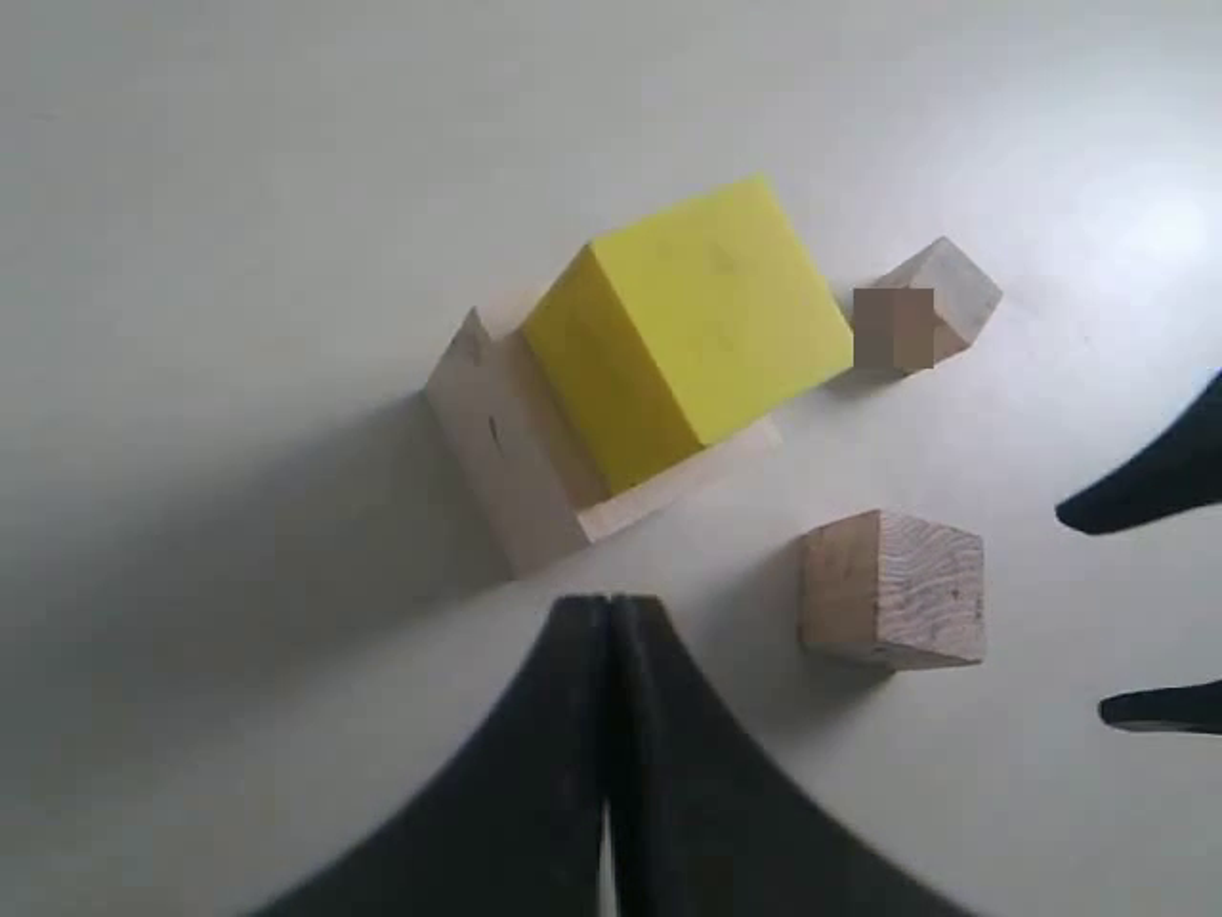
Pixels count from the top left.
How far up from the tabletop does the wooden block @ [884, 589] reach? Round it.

5 centimeters

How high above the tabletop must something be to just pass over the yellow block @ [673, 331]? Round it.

14 centimeters

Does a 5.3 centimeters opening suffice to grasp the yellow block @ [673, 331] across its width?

nope

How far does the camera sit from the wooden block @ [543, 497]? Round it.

29 centimeters

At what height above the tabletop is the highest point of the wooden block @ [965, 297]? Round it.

4 centimeters

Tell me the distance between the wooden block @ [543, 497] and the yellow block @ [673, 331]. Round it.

8 centimeters

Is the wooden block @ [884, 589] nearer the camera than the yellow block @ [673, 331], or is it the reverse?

the yellow block

